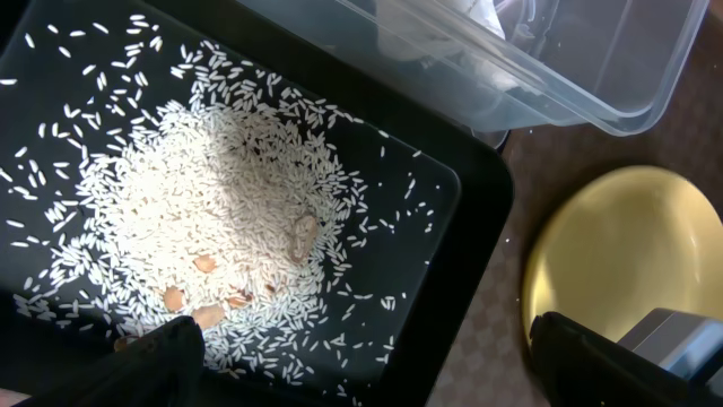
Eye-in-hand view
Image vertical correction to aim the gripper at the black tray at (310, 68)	up
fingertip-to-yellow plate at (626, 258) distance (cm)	27.0
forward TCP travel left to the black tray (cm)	13.5
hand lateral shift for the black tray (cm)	left by 2.8
